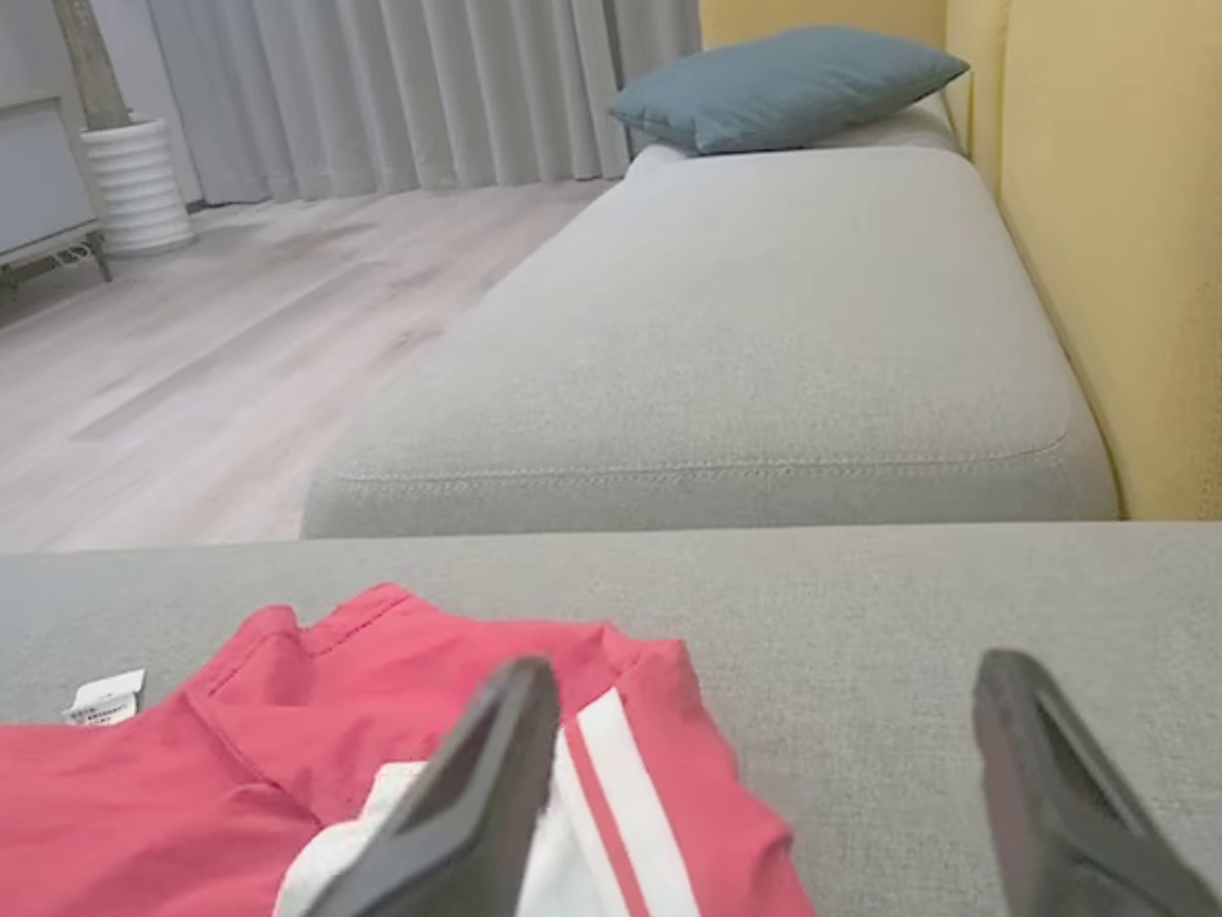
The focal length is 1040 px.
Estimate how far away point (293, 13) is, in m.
3.552
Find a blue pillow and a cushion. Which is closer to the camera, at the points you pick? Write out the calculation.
Blue pillow: at (772, 93), depth ≈ 161.9 cm
Cushion: at (762, 356), depth ≈ 74.4 cm
Compare the depths: 74.4 < 161.9
Closer to the camera: cushion
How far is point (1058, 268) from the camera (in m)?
0.920
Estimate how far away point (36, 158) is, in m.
2.673
